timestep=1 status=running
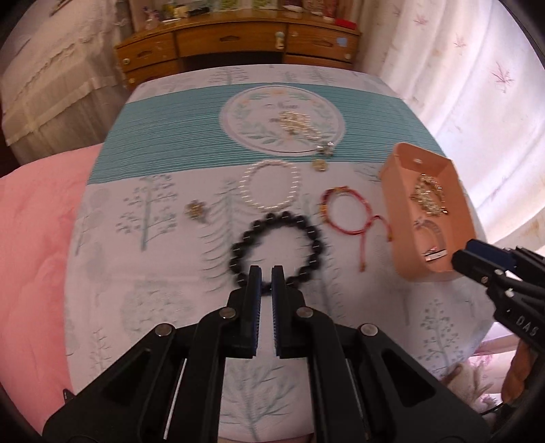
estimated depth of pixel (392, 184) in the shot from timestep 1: 22 centimeters.
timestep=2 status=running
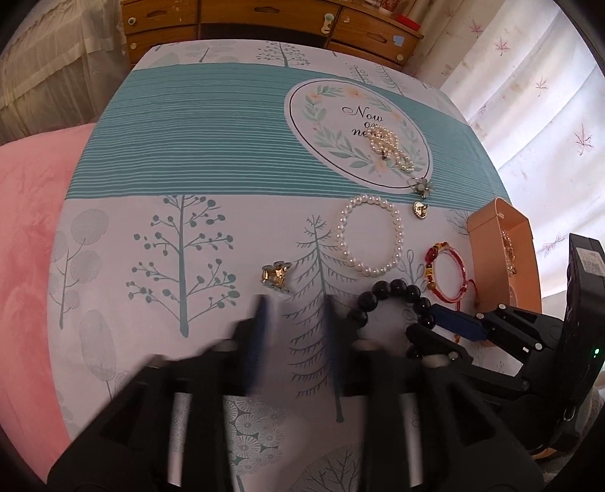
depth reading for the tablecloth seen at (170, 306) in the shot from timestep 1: 18 centimeters.
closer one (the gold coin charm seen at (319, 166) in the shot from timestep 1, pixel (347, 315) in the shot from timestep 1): Pixel (347, 315) in the shot from timestep 1.
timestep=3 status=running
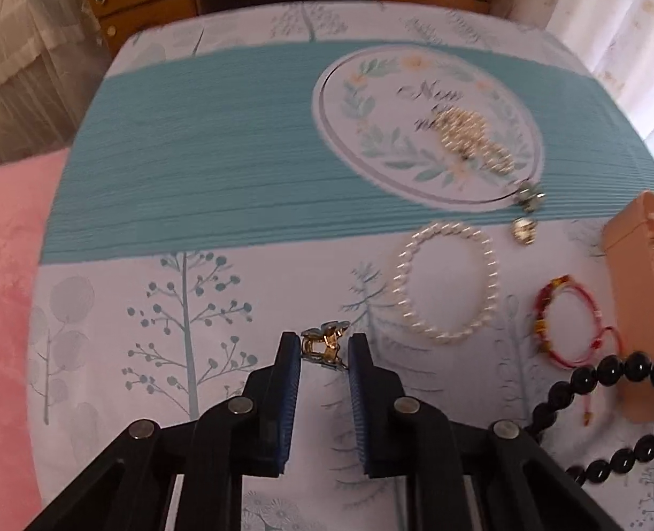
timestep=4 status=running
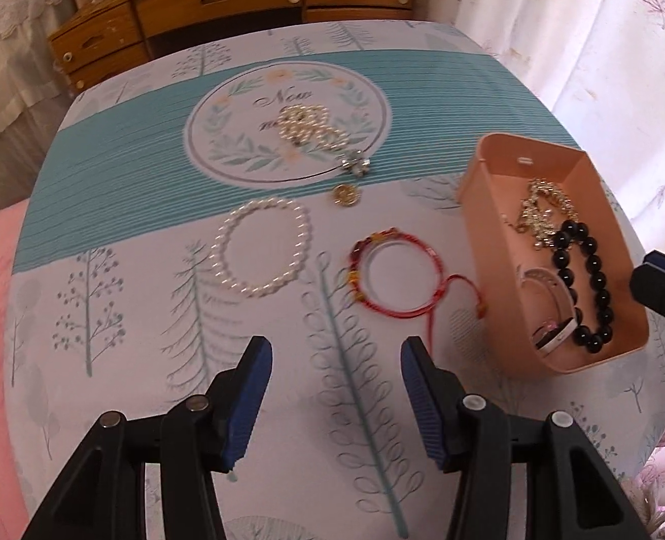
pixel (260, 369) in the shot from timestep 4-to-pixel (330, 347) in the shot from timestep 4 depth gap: 7 centimeters.
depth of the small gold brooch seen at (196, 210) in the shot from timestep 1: 22 centimeters.
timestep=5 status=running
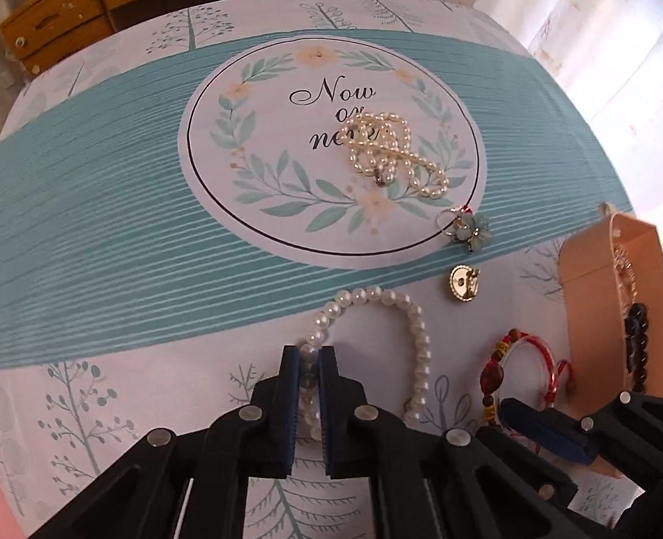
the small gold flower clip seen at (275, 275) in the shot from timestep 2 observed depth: 15 centimeters.
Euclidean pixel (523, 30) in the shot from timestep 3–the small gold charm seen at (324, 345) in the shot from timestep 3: 53 centimeters.
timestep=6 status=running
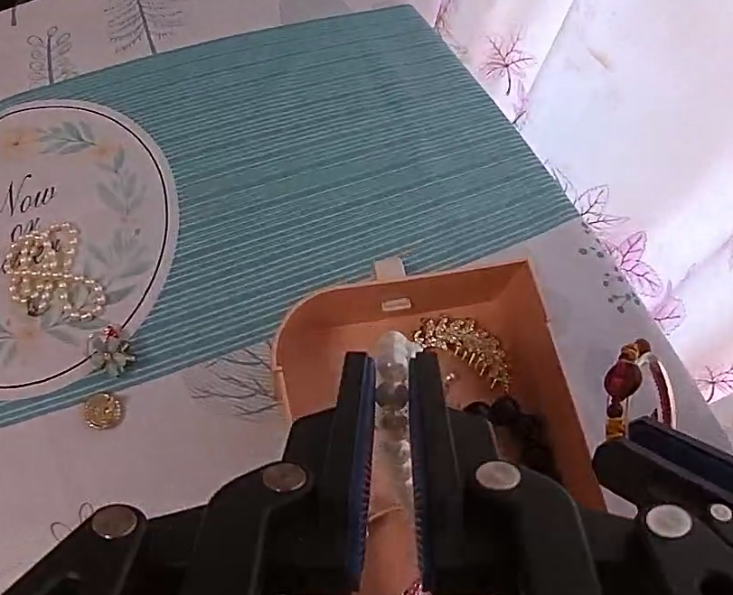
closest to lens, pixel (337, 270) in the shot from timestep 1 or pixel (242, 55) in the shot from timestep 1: Pixel (337, 270) in the shot from timestep 1.
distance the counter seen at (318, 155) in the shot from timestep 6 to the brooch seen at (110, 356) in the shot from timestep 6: 18 centimeters.
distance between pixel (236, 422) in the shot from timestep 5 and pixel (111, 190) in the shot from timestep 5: 16 centimeters.
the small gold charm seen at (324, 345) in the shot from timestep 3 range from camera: 17 centimeters.
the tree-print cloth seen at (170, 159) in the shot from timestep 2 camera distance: 18 centimeters.
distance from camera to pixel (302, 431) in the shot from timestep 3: 15 centimeters.
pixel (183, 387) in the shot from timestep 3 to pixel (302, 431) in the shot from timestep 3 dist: 7 centimeters.
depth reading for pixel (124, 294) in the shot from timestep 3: 18 centimeters.
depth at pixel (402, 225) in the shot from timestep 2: 21 centimeters.
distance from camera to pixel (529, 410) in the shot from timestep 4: 16 centimeters.
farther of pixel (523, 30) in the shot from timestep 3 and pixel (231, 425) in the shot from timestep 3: Pixel (523, 30) in the shot from timestep 3.
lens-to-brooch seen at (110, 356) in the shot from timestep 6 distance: 26 centimeters.
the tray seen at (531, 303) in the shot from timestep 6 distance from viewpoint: 27 centimeters.
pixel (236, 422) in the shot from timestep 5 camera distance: 7 centimeters.
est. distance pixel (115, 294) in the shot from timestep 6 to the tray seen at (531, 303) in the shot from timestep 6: 22 centimeters.
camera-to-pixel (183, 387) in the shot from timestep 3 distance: 16 centimeters.
